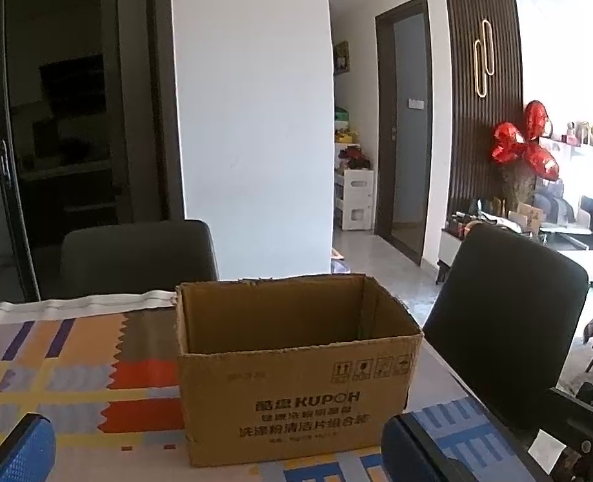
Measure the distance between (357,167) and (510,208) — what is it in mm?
1599

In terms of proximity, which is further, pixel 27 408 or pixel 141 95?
pixel 141 95

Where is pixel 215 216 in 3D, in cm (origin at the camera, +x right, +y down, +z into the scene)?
(-31.2, -9.8, 152.0)

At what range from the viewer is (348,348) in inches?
13.29

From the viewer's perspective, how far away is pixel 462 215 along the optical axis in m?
2.486

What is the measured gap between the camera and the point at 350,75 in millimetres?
4004

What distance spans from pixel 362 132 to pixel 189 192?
2.821m

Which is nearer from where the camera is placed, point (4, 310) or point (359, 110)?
point (4, 310)

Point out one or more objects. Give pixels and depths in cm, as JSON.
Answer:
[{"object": "open brown cardboard box", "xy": [296, 374], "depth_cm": 33.4}]

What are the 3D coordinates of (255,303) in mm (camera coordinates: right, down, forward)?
(-48, 74, 462)

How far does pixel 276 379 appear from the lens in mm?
332

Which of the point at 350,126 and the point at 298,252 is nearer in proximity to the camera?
the point at 298,252

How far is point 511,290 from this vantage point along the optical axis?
794 mm

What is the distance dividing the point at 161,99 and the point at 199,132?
7.50 inches

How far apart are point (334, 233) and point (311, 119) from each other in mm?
2341

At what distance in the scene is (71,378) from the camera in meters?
0.477

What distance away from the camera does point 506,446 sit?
1.288ft

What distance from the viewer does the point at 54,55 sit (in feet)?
4.892
